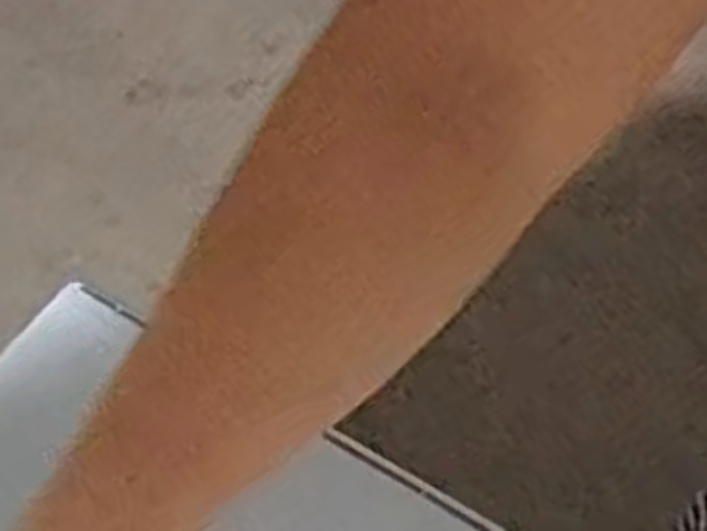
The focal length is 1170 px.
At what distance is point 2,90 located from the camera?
125.8 cm

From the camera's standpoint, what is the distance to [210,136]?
126.7cm

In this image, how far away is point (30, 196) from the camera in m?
1.19

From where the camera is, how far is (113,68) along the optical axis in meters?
1.31

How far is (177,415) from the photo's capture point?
1.171ft

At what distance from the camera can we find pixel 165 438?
1.169 feet

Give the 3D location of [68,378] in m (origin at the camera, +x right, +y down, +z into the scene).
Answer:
(-0.169, 0.067, 0.681)

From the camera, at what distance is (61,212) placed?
3.862ft

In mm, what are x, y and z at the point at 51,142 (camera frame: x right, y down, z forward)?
(-325, -133, 1232)

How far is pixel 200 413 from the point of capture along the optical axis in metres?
0.36

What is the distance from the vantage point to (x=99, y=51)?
132.1 cm
